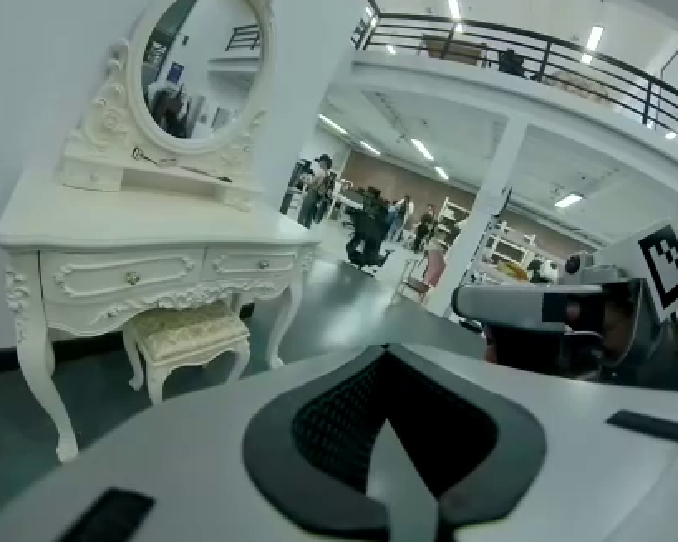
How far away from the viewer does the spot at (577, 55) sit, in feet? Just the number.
4.6
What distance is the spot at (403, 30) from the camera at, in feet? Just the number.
8.0
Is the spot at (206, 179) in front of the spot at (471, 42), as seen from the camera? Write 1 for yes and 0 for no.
1
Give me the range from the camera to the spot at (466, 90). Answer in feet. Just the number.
6.7
